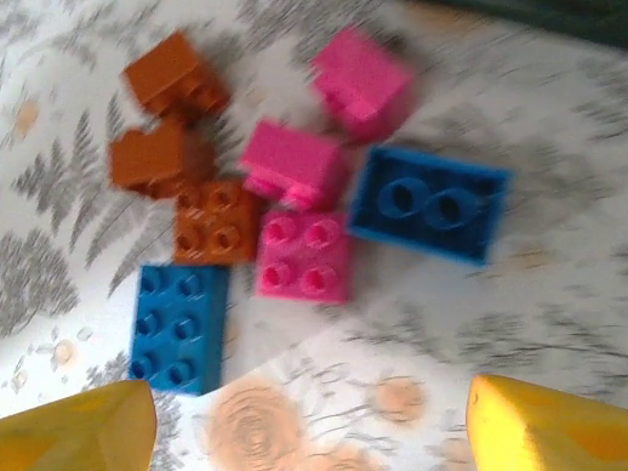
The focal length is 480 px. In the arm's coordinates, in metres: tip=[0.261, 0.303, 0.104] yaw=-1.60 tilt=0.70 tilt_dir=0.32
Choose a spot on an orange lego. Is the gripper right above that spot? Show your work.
Orange lego: at (169, 79)
Where the gripper would land: (376, 364)
Error right in the image ≈ -0.069 m
Error up in the image ≈ 0.109 m
Image right, in the arm's axes = (cos(yaw), sin(yaw)) = (cos(-1.60), sin(-1.60)) = (-0.029, -1.000)
Image up, in the arm's axes = (-sin(yaw), cos(yaw)) = (1.000, -0.029)
Move = error right × image right + error up × image up = -0.069 × (-0.029, -1.000) + 0.109 × (1.000, -0.029) = (0.111, 0.066) m
New position = tip + move = (0.261, 0.303) + (0.111, 0.066) = (0.372, 0.369) m
Distance to move = √(0.111² + 0.066²) = 0.129 m
Lined up (within 0.02 m)? 0.129 ≥ 0.02, so no
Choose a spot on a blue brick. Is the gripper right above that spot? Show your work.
Blue brick: at (418, 200)
Where the gripper would land: (376, 364)
Error right in the image ≈ 0.021 m
Error up in the image ≈ 0.056 m
Image right, in the arm's axes = (cos(yaw), sin(yaw)) = (cos(-1.60), sin(-1.60)) = (-0.029, -1.000)
Image up, in the arm's axes = (-sin(yaw), cos(yaw)) = (1.000, -0.029)
Move = error right × image right + error up × image up = 0.021 × (-0.029, -1.000) + 0.056 × (1.000, -0.029) = (0.055, -0.023) m
New position = tip + move = (0.261, 0.303) + (0.055, -0.023) = (0.316, 0.280) m
Distance to move = √(0.055² + (-0.023)²) = 0.060 m
Lined up (within 0.02 m)? 0.060 ≥ 0.02, so no
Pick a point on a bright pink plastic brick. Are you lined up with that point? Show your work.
Bright pink plastic brick: at (297, 168)
Where the gripper would land: (376, 364)
Error right in the image ≈ -0.018 m
Error up in the image ≈ 0.069 m
Image right, in the arm's axes = (cos(yaw), sin(yaw)) = (cos(-1.60), sin(-1.60)) = (-0.029, -1.000)
Image up, in the arm's axes = (-sin(yaw), cos(yaw)) = (1.000, -0.029)
Move = error right × image right + error up × image up = -0.018 × (-0.029, -1.000) + 0.069 × (1.000, -0.029) = (0.070, 0.016) m
New position = tip + move = (0.261, 0.303) + (0.070, 0.016) = (0.331, 0.319) m
Distance to move = √(0.070² + 0.016²) = 0.072 m
Lined up (within 0.02 m)? 0.072 ≥ 0.02, so no
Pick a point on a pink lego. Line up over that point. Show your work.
Pink lego: at (363, 83)
Where the gripper would land: (376, 364)
Error right in the image ≈ 0.006 m (measured parallel to the ground, though from here the point appears left of the landing spot)
Error up in the image ≈ 0.095 m
Image right, in the arm's axes = (cos(yaw), sin(yaw)) = (cos(-1.60), sin(-1.60)) = (-0.029, -1.000)
Image up, in the arm's axes = (-sin(yaw), cos(yaw)) = (1.000, -0.029)
Move = error right × image right + error up × image up = 0.006 × (-0.029, -1.000) + 0.095 × (1.000, -0.029) = (0.095, -0.009) m
New position = tip + move = (0.261, 0.303) + (0.095, -0.009) = (0.356, 0.294) m
Distance to move = √(0.095² + (-0.009)²) = 0.095 m
Lined up already (within 0.02 m)? 0.095 ≥ 0.02, so no
